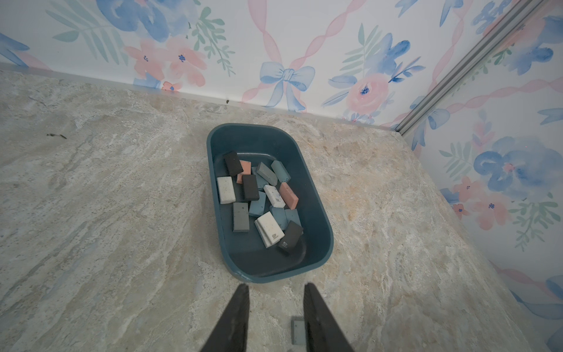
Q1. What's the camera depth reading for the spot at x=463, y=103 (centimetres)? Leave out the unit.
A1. 59.6

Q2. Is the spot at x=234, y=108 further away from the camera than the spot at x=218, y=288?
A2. yes

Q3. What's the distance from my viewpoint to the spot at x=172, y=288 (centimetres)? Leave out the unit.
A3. 24.7

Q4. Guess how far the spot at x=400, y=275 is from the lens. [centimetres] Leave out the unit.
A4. 37.8

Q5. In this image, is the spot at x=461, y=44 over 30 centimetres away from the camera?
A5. yes

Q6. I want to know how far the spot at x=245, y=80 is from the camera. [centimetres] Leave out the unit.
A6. 47.8

